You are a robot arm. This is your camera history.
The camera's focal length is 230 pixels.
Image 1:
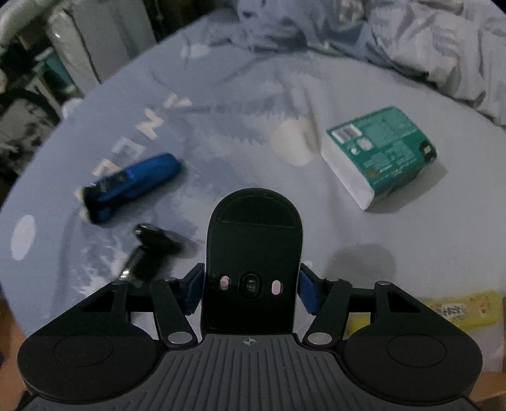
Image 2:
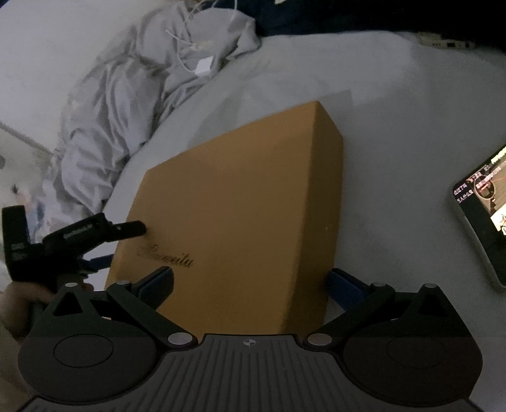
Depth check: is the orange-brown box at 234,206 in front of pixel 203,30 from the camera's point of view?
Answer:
Yes
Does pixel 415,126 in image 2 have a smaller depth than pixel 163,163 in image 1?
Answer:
Yes
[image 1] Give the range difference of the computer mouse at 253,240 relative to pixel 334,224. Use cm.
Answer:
-14.2 cm
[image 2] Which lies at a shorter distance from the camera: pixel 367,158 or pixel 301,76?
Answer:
Pixel 367,158
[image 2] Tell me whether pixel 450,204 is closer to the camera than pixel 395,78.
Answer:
Yes
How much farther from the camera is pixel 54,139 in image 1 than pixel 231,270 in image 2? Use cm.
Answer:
26.5 cm
